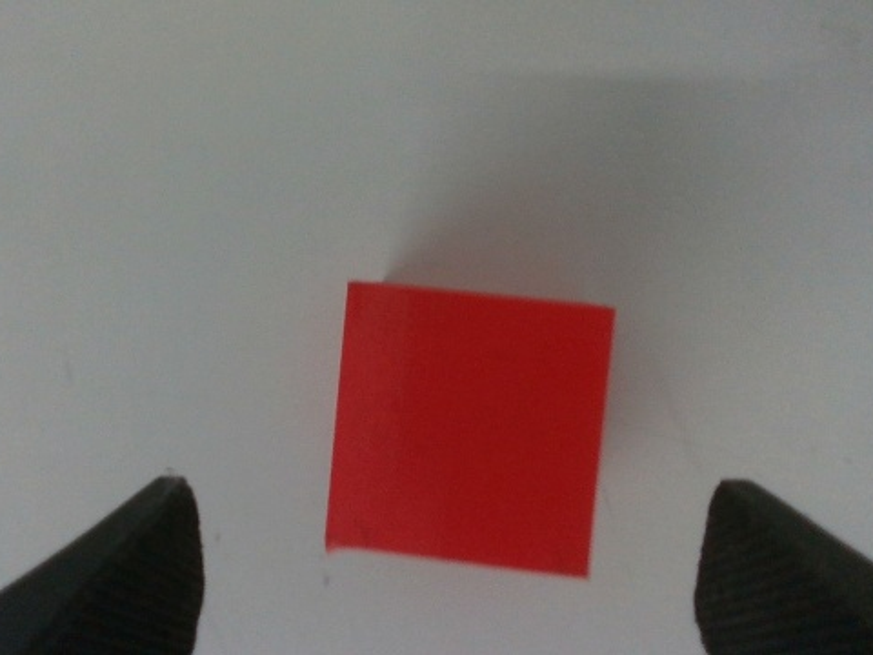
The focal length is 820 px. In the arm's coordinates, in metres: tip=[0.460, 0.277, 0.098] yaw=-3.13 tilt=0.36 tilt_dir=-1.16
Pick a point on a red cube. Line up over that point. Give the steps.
Red cube: at (471, 388)
Going straight down, the gripper lands at: (466, 486)
Gap right in the picture ~ 0.001 m
Gap up in the picture ~ 0.019 m
Picture right, in the arm's axes = (cos(yaw), sin(yaw)) = (cos(-3.13), sin(-3.13)) = (-1.000, -0.012)
Picture up, in the arm's axes = (-sin(yaw), cos(yaw)) = (0.012, -1.000)
Move = gap right * picture right + gap up * picture up = 0.001 * (-1.000, -0.012) + 0.019 * (0.012, -1.000) = (-0.001, -0.019) m
Target = tip + move = (0.460, 0.277) + (-0.001, -0.019) = (0.459, 0.258) m
Distance to move = sqrt((-0.001)**2 + (-0.019)**2) = 0.019 m
Lined up before the move (within 0.02 m)? 0.019 < 0.02, so yes
